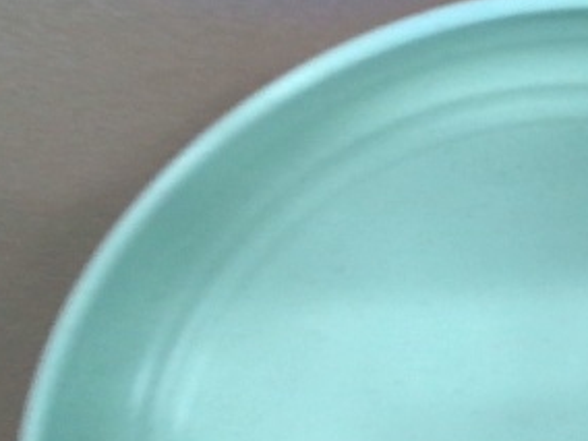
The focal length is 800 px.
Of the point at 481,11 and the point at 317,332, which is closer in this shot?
the point at 481,11

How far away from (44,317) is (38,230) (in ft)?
0.055

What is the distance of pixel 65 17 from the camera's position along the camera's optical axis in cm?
15.3

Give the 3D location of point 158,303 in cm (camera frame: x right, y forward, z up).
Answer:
(-2.3, 14.2, -1.4)

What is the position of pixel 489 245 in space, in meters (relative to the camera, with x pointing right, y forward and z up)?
(0.035, 0.142, -0.004)

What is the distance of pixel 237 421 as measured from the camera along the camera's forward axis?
152 mm

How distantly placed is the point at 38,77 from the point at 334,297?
6.4 cm

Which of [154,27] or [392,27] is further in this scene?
[154,27]

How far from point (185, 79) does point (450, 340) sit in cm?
6.7

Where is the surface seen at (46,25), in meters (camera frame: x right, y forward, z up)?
(-0.041, 0.153, 0.033)

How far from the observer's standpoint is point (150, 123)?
0.154m

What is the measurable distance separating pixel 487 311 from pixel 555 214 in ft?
0.072

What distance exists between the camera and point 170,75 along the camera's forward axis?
15.2 centimetres

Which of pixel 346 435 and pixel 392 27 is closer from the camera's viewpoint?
pixel 392 27

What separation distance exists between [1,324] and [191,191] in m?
0.055

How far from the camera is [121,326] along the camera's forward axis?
141mm

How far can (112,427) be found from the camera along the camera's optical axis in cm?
14.7

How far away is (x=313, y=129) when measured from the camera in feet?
0.439

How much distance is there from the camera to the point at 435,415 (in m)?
0.149

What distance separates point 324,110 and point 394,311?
0.129 ft

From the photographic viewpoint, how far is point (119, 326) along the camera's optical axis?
14.1cm
